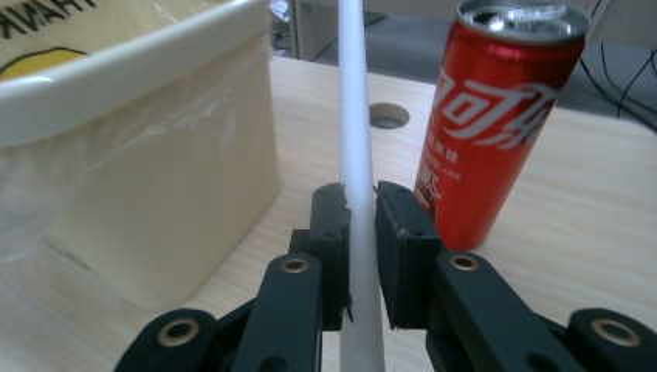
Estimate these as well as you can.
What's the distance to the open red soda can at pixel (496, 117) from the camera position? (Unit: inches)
Approximately 6.0 in.
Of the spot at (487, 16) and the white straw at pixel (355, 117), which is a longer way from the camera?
The spot at (487, 16) is more distant.
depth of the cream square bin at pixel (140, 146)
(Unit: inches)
Around 5.4 in.
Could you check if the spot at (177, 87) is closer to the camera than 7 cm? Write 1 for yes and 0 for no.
0
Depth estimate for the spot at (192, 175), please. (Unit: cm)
Estimated at 17.2 cm.
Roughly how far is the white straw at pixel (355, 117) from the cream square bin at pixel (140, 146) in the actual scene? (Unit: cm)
About 8.9 cm apart.
